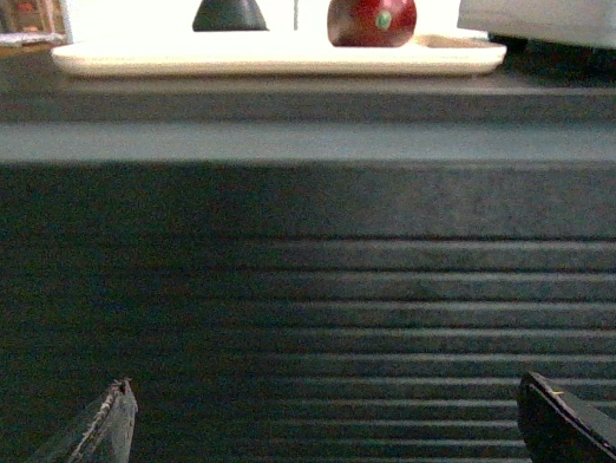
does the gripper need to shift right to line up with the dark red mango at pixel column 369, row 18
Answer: Yes
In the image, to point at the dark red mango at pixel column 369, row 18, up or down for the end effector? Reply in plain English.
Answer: Aiming the end effector at the dark red mango at pixel column 369, row 18 requires, in the camera image, a move up.
